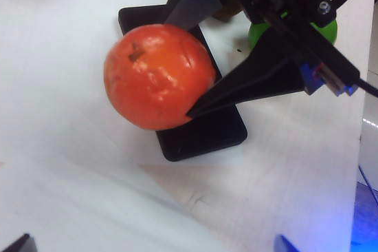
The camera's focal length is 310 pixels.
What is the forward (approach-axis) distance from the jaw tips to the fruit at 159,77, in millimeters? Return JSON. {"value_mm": 114}
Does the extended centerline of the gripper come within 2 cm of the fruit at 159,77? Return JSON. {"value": true}
